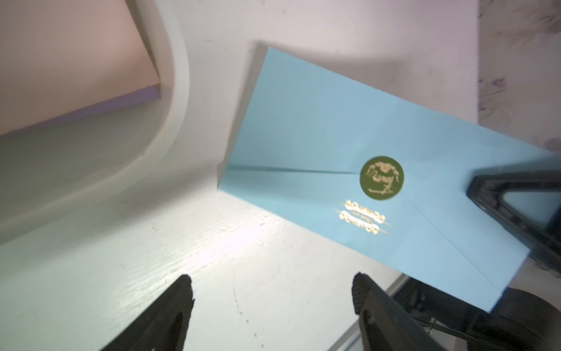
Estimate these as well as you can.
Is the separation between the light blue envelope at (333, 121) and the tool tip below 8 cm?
No.

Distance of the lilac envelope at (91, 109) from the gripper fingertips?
Approximately 13.6 cm.

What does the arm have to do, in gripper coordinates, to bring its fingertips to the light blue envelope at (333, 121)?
4.2 cm to the right, 5.4 cm up, 8.6 cm forward.

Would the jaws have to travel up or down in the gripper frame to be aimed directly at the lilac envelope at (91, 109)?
Up.

